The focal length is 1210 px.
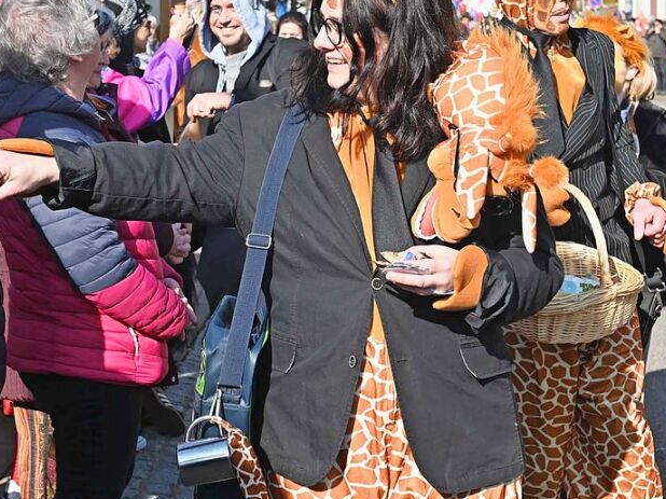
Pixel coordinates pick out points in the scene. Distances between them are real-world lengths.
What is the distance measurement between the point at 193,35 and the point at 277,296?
17.6ft

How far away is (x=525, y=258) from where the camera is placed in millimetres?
2655

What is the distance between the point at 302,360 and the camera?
266 cm

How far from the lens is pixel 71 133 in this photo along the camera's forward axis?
3277 millimetres

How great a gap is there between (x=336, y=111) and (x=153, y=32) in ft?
22.0

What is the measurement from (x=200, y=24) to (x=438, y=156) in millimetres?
4477

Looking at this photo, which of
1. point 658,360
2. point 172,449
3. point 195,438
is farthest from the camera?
point 658,360

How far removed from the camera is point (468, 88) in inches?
100

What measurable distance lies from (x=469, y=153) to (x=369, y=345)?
1.57 ft

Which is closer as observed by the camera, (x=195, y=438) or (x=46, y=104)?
(x=195, y=438)

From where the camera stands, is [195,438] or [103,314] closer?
[195,438]

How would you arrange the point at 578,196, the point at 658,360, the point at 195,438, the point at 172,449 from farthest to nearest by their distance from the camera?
the point at 658,360, the point at 172,449, the point at 578,196, the point at 195,438

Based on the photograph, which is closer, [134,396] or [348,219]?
[348,219]

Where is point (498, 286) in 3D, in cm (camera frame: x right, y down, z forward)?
(34, 8, 253)

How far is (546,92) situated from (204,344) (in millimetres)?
1469

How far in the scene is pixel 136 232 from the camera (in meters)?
3.52

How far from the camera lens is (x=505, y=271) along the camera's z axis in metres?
2.56

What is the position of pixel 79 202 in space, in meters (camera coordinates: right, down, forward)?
(-0.54, -0.10, 2.56)

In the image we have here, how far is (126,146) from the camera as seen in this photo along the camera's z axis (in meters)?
2.68

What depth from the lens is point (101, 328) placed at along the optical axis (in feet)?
11.2

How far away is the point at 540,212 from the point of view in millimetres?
2706

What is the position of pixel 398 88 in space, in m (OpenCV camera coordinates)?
(0.14, -0.35, 2.61)

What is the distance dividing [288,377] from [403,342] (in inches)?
10.7
